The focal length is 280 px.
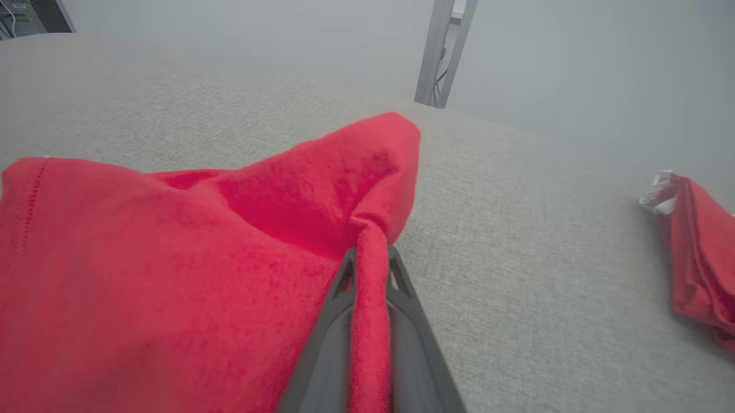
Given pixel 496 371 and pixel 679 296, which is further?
pixel 679 296

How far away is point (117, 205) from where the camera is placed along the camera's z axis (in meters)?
0.141

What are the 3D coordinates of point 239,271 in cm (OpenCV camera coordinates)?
(-5.9, 2.0, 13.0)

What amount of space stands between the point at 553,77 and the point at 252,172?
1.960 feet

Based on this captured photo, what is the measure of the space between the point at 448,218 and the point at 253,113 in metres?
0.200

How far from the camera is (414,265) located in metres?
0.166

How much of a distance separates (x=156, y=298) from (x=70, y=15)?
112.6 cm

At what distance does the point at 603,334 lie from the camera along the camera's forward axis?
0.155 metres

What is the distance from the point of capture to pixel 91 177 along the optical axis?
151 millimetres

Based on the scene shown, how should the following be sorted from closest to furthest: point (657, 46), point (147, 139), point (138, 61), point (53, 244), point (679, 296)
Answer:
point (53, 244) < point (679, 296) < point (147, 139) < point (138, 61) < point (657, 46)

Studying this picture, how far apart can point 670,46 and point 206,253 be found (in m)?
0.702

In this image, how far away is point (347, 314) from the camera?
7.4 cm

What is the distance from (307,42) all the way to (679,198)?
65.5 centimetres

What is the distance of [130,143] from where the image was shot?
21.3 centimetres

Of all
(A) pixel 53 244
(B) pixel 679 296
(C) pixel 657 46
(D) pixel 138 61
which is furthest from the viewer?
(C) pixel 657 46

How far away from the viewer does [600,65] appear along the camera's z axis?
47.3 centimetres

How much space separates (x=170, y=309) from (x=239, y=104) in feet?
0.729

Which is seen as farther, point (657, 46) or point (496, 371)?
point (657, 46)

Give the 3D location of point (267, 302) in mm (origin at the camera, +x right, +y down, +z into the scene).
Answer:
(-44, 33, 124)

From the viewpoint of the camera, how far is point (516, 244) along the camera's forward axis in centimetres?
18.9

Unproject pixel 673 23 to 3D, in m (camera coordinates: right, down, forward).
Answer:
(0.476, -0.319, 0.403)

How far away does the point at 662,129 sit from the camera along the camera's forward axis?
1.629 feet
